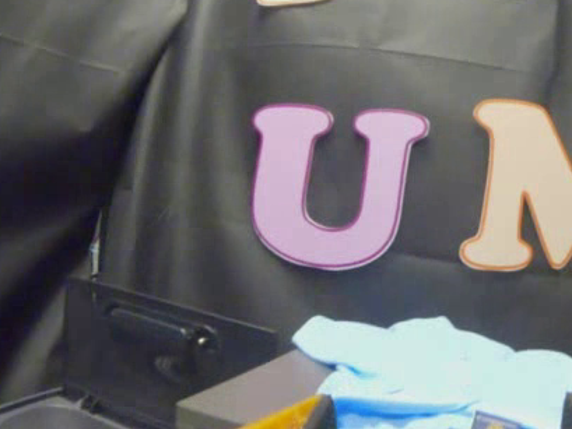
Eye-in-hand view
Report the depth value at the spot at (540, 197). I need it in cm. 64.8 cm
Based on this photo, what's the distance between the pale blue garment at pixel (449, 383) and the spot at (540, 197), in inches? 19.2 in
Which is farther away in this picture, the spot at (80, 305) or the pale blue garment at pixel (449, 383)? the spot at (80, 305)
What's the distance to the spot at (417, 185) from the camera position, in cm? 72.3 cm
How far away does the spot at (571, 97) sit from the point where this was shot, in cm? 66.0 cm
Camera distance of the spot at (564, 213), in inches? 24.9 in
